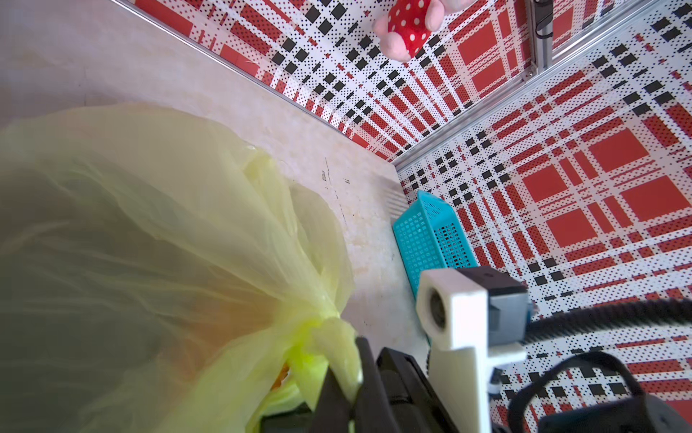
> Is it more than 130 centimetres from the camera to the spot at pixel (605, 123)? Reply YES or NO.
NO.
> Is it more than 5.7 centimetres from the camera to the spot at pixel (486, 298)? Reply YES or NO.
YES.
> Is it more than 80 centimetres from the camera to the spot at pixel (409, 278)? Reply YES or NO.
NO.
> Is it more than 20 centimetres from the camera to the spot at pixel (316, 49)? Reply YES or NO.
YES.
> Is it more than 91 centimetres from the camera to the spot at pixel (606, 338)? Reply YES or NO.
NO.
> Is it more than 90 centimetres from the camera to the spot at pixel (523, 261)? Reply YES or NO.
NO.
